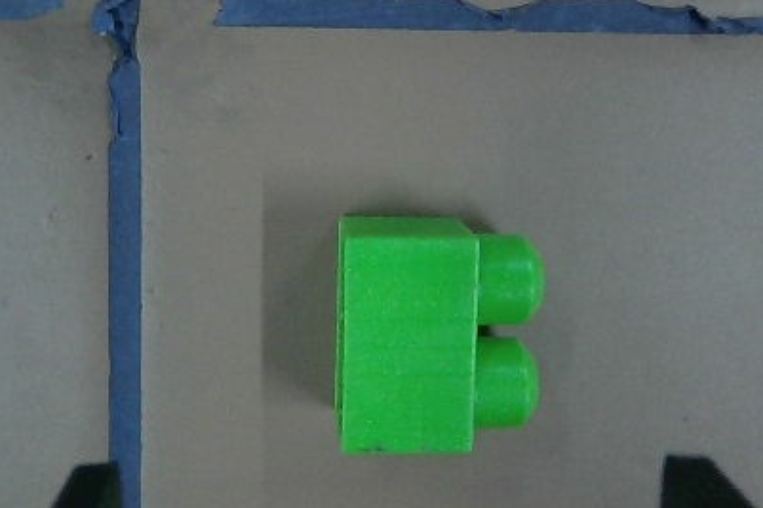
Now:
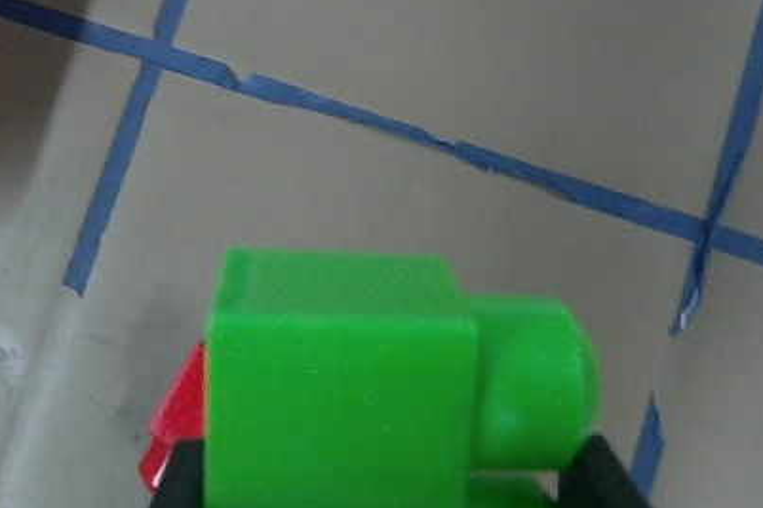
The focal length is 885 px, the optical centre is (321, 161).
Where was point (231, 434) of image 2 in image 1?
moved
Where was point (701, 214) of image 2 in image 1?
out of view
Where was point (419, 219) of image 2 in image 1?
out of view
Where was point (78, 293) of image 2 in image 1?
out of view
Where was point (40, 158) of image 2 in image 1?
out of view
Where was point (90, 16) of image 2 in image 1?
out of view
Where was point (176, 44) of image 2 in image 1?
out of view
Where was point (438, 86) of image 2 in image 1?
out of view
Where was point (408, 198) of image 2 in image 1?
out of view
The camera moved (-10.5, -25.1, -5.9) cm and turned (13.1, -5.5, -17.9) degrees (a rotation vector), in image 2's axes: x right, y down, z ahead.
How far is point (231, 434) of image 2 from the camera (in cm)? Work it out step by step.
In image 1: it moved, so can't triangulate
Estimated depth ~ 12.2 cm
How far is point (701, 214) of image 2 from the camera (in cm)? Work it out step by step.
In image 1: out of view, so can't triangulate
Estimated depth ~ 35.0 cm
